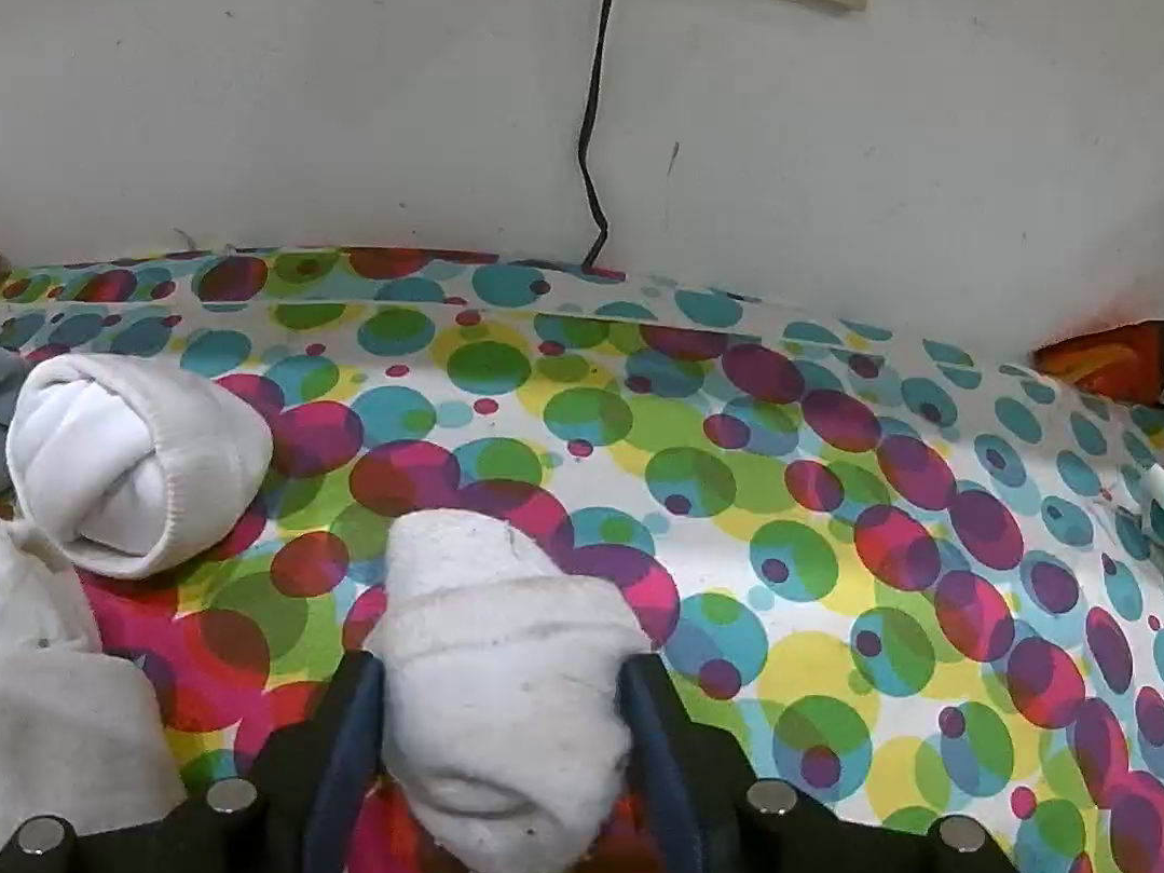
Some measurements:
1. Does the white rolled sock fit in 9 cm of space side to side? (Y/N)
Y
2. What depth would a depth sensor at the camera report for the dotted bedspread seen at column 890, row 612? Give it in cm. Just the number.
14.3
